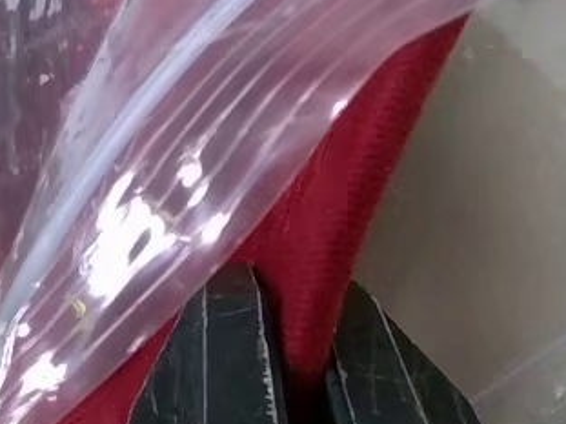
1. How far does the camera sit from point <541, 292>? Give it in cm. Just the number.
11.1
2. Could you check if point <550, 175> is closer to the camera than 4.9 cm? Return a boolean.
false
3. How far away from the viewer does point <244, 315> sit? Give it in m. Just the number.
0.080
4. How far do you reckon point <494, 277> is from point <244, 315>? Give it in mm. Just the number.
51
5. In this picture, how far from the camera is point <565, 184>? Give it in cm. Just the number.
11.6
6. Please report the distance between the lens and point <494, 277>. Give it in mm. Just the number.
116
